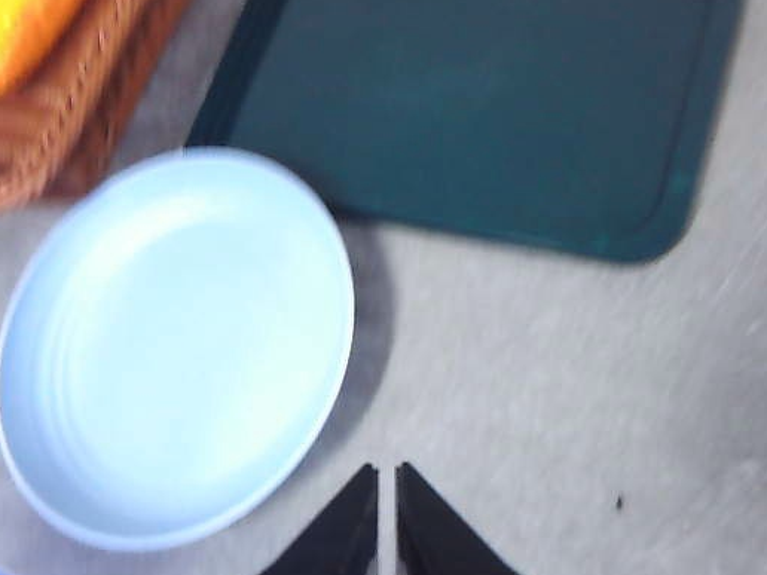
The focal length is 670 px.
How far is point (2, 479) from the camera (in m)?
0.357
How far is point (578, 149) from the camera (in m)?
0.308
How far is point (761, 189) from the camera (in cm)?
28.1
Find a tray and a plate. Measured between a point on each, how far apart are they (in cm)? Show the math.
Tray: pixel (491, 101), depth ≈ 33.0 cm
Plate: pixel (171, 346), depth ≈ 34.9 cm
Difference across the image ≈ 20.3 cm
Depth difference = 34.9 - 33.0 = 1.9 cm
Distance = sqrt(difference across the image^2 + depth difference^2) = sqrt(20.3^2 + 1.9^2) = 20.4 cm
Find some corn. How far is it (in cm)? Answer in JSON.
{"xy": [23, 18], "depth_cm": 39.6}
